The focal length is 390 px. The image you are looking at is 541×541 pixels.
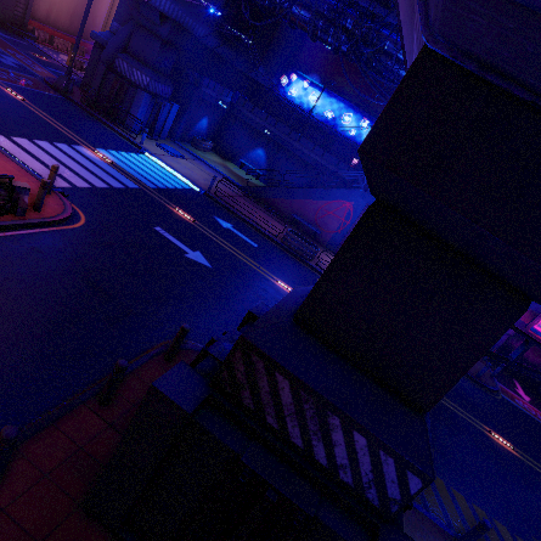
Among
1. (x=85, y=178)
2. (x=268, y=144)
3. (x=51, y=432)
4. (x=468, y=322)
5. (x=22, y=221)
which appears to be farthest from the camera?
(x=268, y=144)

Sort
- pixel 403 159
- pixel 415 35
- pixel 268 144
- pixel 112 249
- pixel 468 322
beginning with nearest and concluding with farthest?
1. pixel 403 159
2. pixel 468 322
3. pixel 415 35
4. pixel 112 249
5. pixel 268 144

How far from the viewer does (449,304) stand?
15.1ft

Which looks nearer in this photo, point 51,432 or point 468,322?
point 468,322

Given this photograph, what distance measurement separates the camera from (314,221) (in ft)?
93.6

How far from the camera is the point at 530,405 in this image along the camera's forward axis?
22.8 m

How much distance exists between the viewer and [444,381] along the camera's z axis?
15.7ft

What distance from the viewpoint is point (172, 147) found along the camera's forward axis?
93.9ft

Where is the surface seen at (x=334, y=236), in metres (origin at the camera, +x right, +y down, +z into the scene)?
(4.66, -2.39, 28.17)

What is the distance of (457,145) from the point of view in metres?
3.84

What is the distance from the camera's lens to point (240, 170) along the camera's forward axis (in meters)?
35.2

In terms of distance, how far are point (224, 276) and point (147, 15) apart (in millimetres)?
19264

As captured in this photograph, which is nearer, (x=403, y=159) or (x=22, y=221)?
(x=403, y=159)

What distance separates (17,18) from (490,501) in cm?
4821

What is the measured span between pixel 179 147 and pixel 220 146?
22.5 feet

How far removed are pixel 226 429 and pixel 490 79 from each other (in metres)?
4.80

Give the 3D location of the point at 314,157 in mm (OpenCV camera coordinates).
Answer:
(3780, -9653, 33967)

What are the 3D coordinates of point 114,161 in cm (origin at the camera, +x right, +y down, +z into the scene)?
(-807, -563, 2054)

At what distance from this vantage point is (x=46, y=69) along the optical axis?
97.9ft

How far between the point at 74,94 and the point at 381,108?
2659cm

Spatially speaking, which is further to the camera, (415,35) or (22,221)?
(22,221)

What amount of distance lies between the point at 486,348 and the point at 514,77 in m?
2.86

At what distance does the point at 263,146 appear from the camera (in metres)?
35.3
